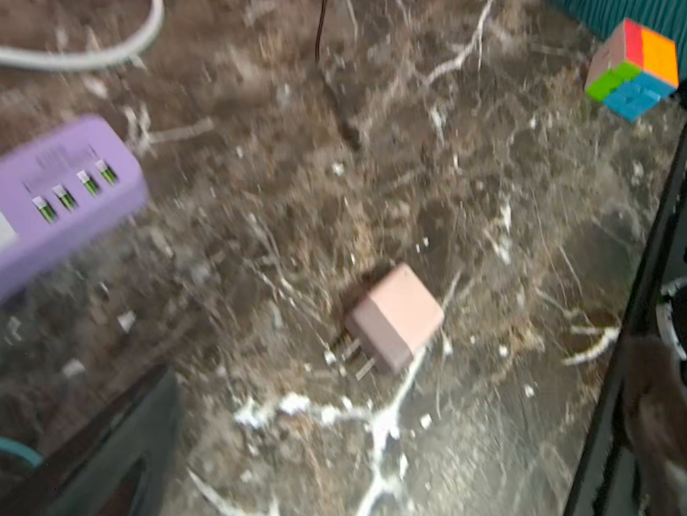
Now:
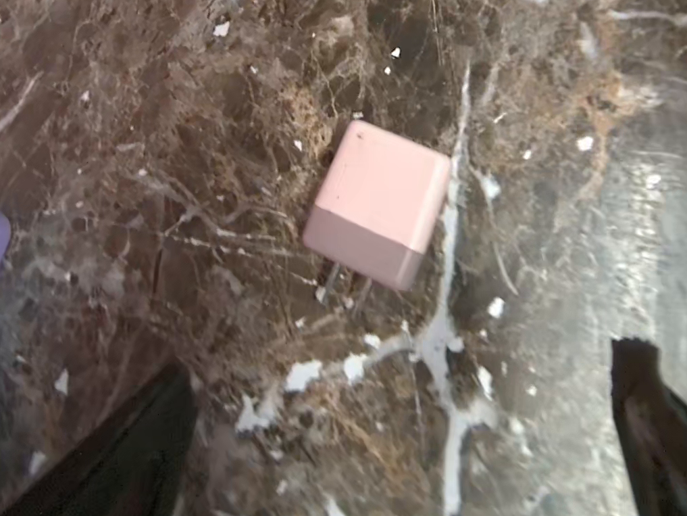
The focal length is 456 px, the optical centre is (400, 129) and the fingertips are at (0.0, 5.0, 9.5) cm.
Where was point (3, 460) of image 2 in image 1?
[46, 353]
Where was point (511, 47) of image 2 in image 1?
[483, 276]
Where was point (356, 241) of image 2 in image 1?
[383, 331]
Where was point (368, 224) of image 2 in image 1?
[394, 324]
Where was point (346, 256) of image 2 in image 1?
[375, 335]
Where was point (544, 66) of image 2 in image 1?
[496, 296]
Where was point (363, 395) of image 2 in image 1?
[327, 437]
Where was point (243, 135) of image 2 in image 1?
[324, 234]
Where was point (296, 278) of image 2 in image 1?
[318, 337]
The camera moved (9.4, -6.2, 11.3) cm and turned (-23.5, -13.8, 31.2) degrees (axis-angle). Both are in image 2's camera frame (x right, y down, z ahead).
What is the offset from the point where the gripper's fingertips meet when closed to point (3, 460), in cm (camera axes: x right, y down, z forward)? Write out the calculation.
In image 1: (46, 353)
Lens distortion: small
Corrected for the turn = (46, 353) rotated by (23.5, 13.8, -31.2) degrees = (308, 232)
Disparity in x = 308 - 3 = 305 px
Pixels from centre = 308 - 400 = -92 px
Depth = (focal length * move right - pixels from centre * move ahead) / disparity = (456 * 9.4 - (-92) * 11.3) / 305 = (4286.4 - (-1039.6)) / 305 = 5326 / 305 = 17.5 cm
Right of the camera ~ -15.3 cm
Down from the camera ~ 12.0 cm
Offset = (right, down, depth) - fingertips = (-15.3, 12.0, 17.5) - (0.0, 5.0, 9.5) = (-15.3, 7.0, 8.0) cm
Between the fingers? no
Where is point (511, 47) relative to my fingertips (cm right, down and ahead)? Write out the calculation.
In image 1: (483, 276)
Lens distortion: small
Corrected for the turn = (483, 276) rotated by (23.5, 13.8, -31.2) degrees = (615, -3)
Disparity in x = 615 - 511 = 104 px
Pixels from centre = 615 - 400 = 215 px
Depth = (focal length * move right - pixels from centre * move ahead) / disparity = (456 * 9.4 - 215 * 11.3) / 104 = (4286.4 - 2429.5) / 104 = 1856.9 / 104 = 17.9 cm
Right of the camera ~ 4.4 cm
Down from the camera ~ -3.0 cm
Offset = (right, down, depth) - fingertips = (4.4, -3.0, 17.9) - (0.0, 5.0, 9.5) = (4.4, -8.0, 8.4) cm
Between the fingers? no
